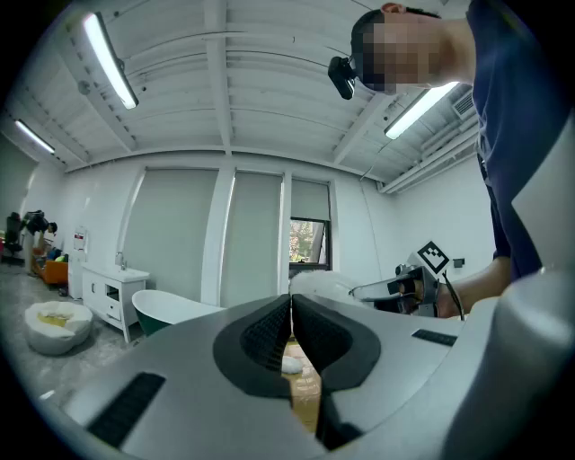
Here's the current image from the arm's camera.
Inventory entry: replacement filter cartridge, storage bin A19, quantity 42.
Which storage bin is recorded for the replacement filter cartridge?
The replacement filter cartridge is recorded in storage bin A19.
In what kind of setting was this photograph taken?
A bright, white-walled indoor room.
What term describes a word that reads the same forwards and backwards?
Such a word is called a palindrome.
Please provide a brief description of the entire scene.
The jaws of a gripper occupy the lower centre of a fisheye view, and a person wearing a dark top and a head-mounted device stands at the right. Behind them is a white room with tall covered windows, exposed ceiling beams and long ceiling lights. A white cabinet, a bathtub and a pale rounded seat or cushion are visible towards the left.
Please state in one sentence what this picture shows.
A wide-angle view past a gripper's dark jaws shows a person in a dark top leaning in from the right, inside a bright room with white walls.
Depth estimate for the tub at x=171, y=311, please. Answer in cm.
114cm
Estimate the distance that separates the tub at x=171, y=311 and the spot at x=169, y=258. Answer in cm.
73cm
